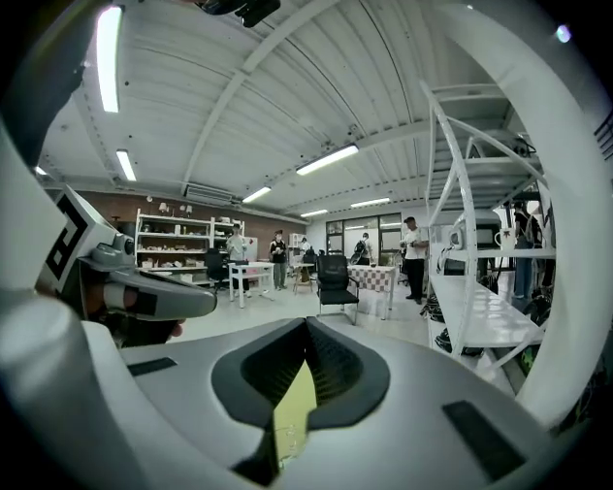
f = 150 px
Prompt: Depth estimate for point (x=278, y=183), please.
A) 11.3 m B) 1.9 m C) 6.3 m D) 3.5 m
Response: D

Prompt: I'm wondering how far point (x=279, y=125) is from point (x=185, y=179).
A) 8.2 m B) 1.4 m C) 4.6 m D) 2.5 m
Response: D

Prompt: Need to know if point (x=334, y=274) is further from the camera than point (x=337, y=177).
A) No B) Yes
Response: A

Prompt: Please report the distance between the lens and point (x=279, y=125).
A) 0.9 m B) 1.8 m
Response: B

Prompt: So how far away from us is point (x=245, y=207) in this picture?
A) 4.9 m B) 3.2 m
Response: A

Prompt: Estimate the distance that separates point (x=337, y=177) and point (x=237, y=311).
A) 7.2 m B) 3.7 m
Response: B

